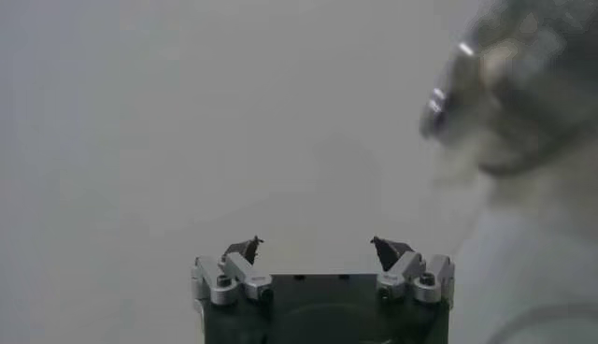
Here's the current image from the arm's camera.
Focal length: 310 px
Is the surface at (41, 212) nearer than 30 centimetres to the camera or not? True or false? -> False
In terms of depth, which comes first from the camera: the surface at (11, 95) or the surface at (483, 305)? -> The surface at (483, 305), by the look of it.
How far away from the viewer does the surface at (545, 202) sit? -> Approximately 42 centimetres.
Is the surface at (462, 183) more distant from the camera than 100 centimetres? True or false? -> False
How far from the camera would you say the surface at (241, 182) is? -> Approximately 62 centimetres.
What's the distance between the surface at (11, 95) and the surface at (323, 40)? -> roughly 66 centimetres
